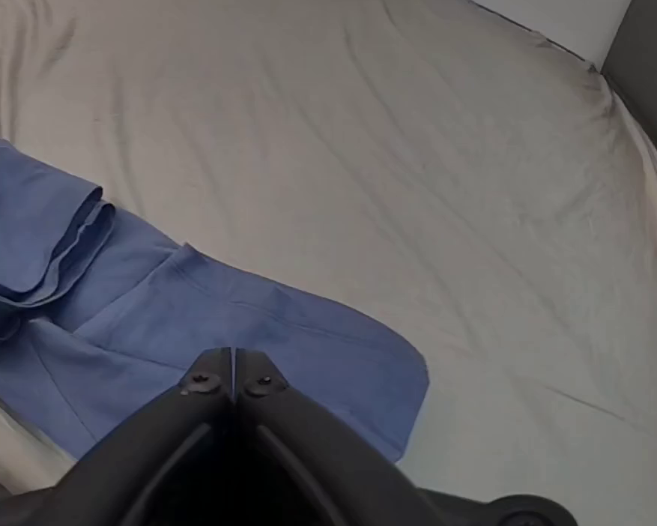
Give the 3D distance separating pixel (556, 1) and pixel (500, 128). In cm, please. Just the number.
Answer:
93.0
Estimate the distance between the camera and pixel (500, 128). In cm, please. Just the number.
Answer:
56.9
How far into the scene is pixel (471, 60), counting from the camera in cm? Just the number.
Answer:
73.1
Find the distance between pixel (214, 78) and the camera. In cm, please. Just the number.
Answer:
43.5
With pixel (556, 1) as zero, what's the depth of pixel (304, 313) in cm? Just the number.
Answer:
-80.2
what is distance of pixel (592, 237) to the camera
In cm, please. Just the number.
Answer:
47.0
